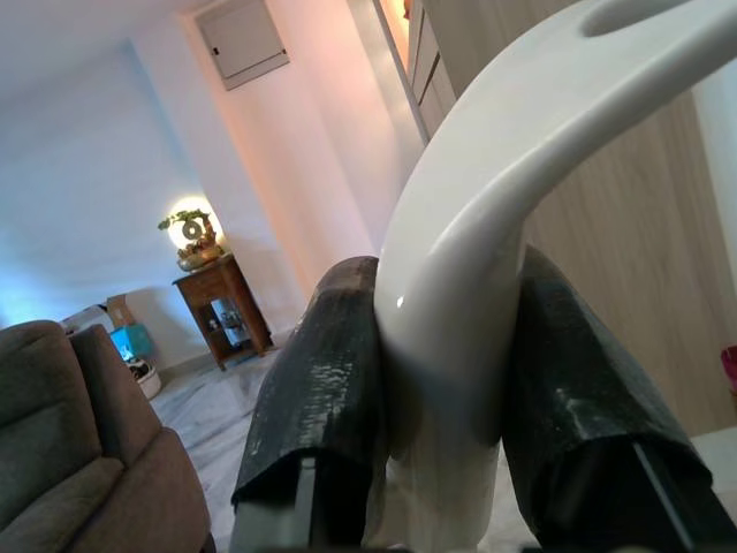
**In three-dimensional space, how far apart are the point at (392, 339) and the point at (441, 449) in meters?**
0.022m

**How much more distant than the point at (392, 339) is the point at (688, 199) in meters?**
0.932m

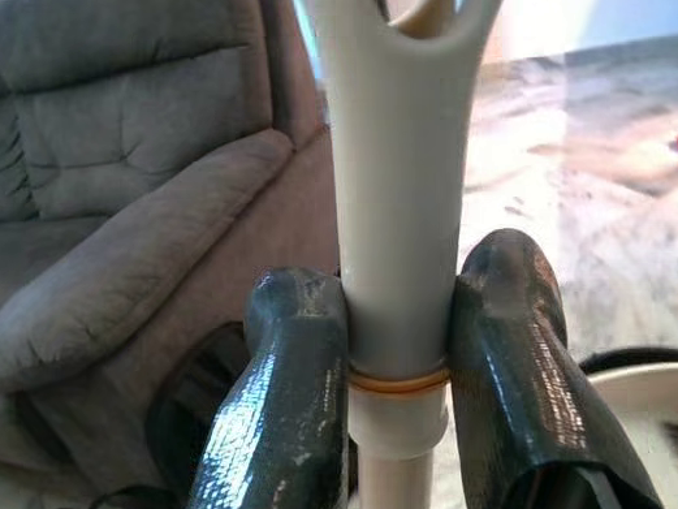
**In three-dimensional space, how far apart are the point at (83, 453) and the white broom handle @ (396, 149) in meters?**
0.989m

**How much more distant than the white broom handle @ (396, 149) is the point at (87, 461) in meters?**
0.826m

